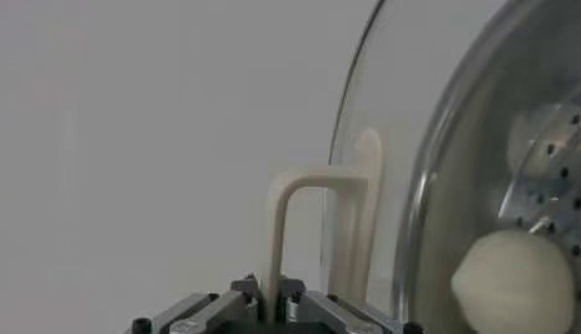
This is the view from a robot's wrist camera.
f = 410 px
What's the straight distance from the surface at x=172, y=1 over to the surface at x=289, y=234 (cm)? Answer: 29.3
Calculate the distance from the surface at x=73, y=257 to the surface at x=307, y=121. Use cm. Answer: 31.3
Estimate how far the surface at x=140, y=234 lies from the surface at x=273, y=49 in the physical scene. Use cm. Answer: 25.8
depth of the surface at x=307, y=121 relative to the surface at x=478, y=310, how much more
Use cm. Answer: 21.4
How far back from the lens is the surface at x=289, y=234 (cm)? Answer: 49.0
